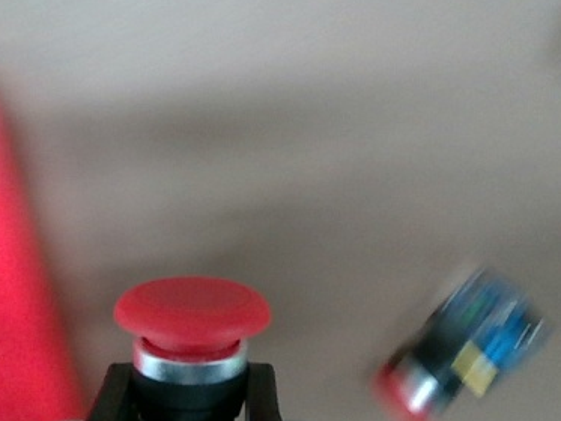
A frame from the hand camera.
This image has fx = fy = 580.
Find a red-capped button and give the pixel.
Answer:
(193, 330)
